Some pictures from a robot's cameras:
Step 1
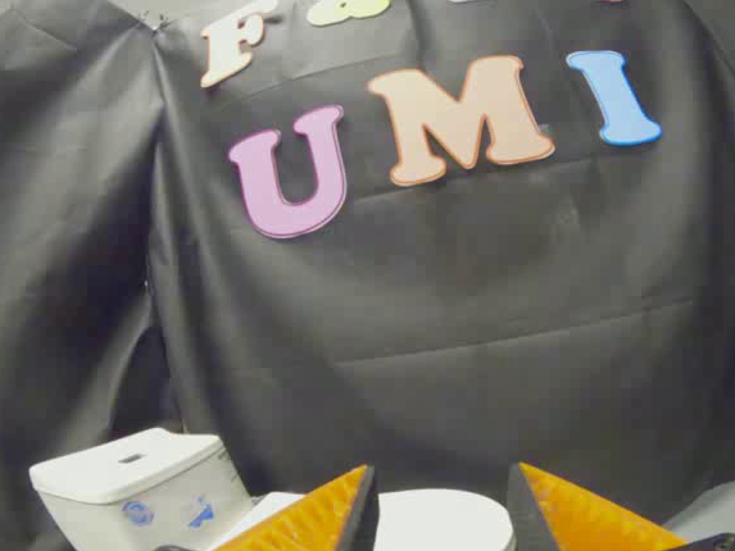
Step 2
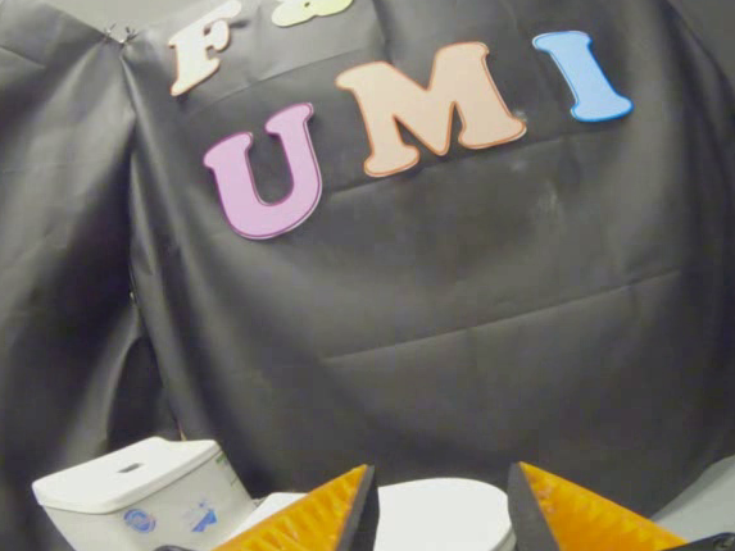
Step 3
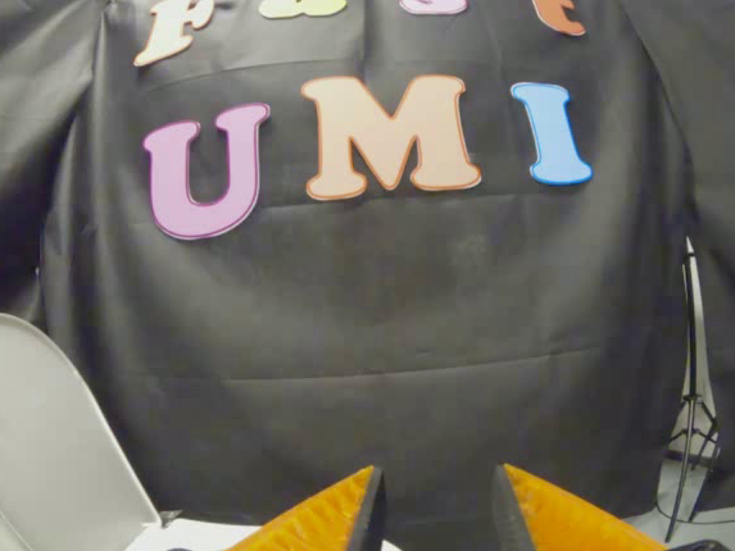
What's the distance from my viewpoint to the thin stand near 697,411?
I'd estimate 76.8cm.
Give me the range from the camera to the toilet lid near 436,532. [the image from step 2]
Around 37.4cm.
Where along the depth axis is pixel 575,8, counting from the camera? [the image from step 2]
Roughly 76.6cm from the viewpoint.
